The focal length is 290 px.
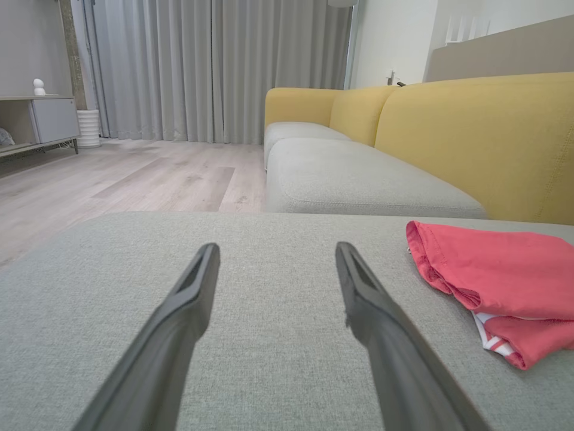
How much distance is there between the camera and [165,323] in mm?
67

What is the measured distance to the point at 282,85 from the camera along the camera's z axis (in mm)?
3541

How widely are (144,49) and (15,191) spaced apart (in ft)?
8.092

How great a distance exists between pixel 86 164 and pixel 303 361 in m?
2.684

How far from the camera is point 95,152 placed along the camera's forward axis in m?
2.690

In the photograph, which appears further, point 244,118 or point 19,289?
point 244,118

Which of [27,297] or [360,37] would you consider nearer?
[27,297]

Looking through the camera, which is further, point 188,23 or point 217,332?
point 188,23

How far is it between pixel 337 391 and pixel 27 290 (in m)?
0.313

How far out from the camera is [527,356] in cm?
21.3

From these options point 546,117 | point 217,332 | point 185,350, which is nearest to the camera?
point 185,350

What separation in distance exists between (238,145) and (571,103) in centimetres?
319.9

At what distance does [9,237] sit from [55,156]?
178.2 centimetres

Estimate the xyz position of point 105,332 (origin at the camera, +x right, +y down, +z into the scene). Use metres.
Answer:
(-0.148, 0.096, 0.225)

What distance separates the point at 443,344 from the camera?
0.235 metres

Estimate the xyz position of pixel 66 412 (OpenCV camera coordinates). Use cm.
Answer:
(-14.0, 12.5, 16.7)

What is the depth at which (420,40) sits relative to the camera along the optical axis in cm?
185.8

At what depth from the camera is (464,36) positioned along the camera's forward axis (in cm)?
168.5

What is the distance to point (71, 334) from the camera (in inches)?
8.73

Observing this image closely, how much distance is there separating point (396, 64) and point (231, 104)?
6.736 feet

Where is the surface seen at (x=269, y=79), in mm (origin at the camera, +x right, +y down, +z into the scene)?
(-205, -1611, 3512)

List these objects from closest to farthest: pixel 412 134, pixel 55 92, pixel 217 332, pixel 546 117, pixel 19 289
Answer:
pixel 217 332
pixel 19 289
pixel 546 117
pixel 412 134
pixel 55 92

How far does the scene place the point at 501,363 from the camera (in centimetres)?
22.3
